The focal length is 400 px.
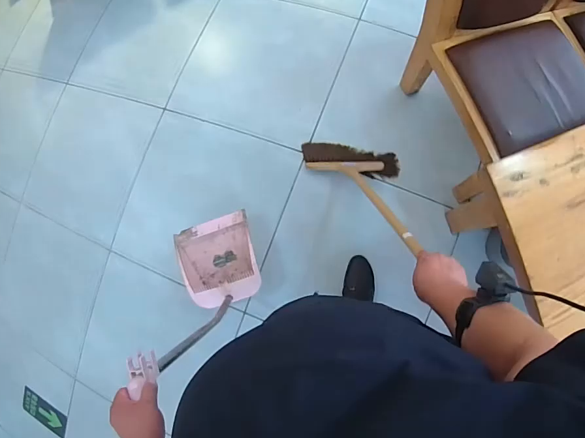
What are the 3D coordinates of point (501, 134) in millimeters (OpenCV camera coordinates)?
(517, -215, 884)

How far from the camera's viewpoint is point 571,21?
0.892 metres

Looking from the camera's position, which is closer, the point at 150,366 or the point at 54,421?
the point at 150,366

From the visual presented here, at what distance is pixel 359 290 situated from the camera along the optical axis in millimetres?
1339

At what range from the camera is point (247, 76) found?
1.488 m

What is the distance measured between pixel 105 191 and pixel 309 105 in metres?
0.884

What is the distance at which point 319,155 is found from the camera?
55.78 inches

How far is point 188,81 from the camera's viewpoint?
1524mm

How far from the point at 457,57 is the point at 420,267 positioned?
636 mm

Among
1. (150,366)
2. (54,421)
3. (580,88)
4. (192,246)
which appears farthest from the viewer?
(54,421)

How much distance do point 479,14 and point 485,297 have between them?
74.7cm

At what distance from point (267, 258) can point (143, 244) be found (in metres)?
0.500

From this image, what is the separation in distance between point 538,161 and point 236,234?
0.934m

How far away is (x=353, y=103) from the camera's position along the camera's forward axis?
56.51 inches

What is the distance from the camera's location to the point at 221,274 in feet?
4.290

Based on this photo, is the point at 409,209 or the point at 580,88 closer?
the point at 580,88

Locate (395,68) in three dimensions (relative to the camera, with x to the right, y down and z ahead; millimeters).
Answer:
(390, -579, 1428)

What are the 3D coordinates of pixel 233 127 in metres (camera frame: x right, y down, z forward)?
(-0.221, -0.345, 1.471)

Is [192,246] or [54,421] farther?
[54,421]

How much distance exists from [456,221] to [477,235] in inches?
6.46

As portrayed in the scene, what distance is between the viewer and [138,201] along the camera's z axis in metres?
1.498

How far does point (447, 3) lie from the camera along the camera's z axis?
2.598 ft

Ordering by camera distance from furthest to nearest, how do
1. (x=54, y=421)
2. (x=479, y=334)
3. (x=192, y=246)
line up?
(x=54, y=421), (x=192, y=246), (x=479, y=334)
